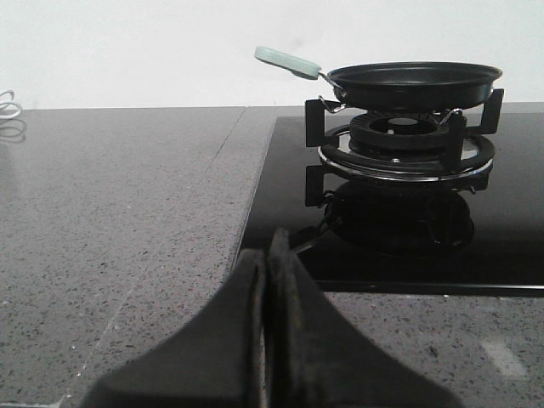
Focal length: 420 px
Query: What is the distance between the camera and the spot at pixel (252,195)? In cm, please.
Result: approximately 37.8 centimetres
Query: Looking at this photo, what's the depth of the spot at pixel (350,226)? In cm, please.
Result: approximately 31.0 centimetres
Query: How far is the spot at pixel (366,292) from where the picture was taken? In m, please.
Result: approximately 0.243 metres
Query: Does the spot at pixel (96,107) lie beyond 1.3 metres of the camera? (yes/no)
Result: no
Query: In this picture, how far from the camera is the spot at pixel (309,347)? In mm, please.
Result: approximately 69 millimetres
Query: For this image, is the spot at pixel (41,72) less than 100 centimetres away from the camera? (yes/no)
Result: yes
